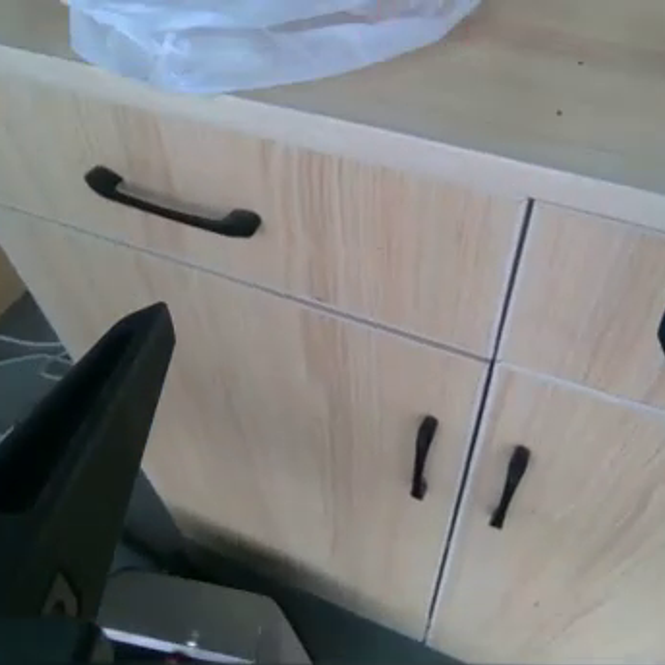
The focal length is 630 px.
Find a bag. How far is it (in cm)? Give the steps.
Location: (203, 47)
Opposite edges: (74, 46), (418, 46)
Apparent size = 418 - 74 = 344 px
True size ≈ 18.8 cm
Depth = focal length * true size / apparent size = 630 * 18.8 / 344 = 34.4 cm
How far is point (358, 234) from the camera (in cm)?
37.3
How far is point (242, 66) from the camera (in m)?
0.322
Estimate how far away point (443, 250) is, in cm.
35.6
